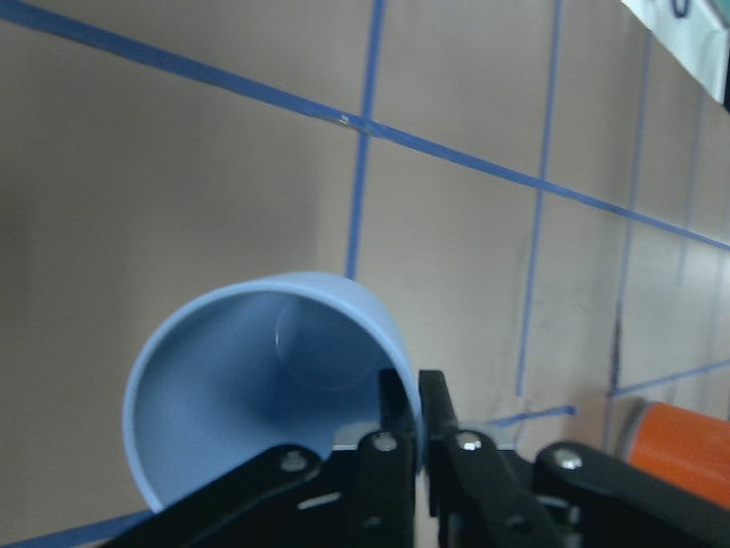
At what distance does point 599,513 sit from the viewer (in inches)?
3.75

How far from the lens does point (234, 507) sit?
9.3 cm

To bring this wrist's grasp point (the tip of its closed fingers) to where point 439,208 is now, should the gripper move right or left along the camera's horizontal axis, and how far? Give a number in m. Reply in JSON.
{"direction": "right", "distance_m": 0.030}

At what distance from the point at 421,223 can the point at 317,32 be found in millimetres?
124

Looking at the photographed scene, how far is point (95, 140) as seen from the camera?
241 millimetres

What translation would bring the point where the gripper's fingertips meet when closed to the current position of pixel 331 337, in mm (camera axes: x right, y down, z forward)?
(-30, -10, 75)

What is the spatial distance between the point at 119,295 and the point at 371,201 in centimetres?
14.3

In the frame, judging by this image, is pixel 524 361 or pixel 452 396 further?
pixel 524 361

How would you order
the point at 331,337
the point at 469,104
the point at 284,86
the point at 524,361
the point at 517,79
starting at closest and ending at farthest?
the point at 331,337, the point at 284,86, the point at 469,104, the point at 517,79, the point at 524,361

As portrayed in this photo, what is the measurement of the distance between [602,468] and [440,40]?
293 millimetres

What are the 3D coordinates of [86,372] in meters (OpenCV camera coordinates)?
(-0.134, 0.047, 0.248)

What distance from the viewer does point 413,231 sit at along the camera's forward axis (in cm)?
33.1

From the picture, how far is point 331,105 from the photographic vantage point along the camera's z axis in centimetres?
29.5

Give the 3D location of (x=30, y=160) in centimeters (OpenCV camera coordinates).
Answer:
(-14.9, -4.8, 23.0)

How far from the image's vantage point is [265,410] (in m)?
0.208

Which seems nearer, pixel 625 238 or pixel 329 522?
pixel 329 522

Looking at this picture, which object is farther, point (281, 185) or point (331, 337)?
point (281, 185)

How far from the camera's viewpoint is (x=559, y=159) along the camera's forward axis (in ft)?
1.407

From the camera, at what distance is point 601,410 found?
0.523 metres

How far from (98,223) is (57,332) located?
0.053 m

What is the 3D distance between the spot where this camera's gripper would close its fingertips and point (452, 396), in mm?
219

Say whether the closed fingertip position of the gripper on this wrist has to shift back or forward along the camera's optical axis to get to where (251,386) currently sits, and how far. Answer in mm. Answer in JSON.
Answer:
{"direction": "forward", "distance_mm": 49}

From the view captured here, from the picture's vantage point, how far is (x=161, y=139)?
255mm

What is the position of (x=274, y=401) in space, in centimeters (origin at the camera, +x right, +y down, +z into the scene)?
(-4.0, 5.2, 21.6)

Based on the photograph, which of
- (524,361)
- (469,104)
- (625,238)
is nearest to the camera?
(469,104)

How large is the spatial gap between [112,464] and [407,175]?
222 millimetres

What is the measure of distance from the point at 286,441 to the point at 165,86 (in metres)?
0.174
